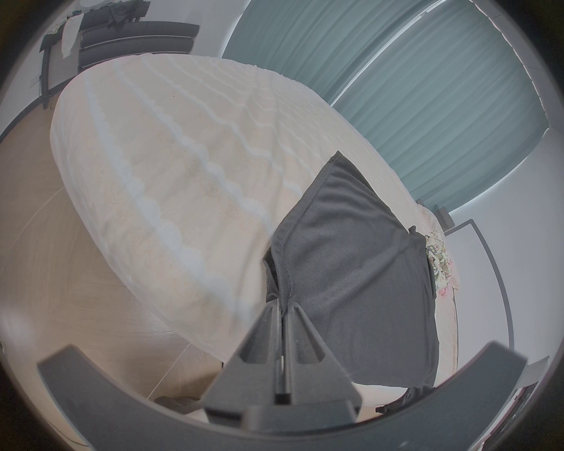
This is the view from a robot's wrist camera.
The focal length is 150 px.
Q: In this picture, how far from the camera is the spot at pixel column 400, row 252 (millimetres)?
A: 312
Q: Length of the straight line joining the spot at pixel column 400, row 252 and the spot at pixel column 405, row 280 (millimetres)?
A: 75
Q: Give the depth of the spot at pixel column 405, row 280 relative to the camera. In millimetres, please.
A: 263
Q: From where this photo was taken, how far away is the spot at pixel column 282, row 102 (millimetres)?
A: 380
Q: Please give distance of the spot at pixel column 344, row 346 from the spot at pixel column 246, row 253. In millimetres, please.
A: 136
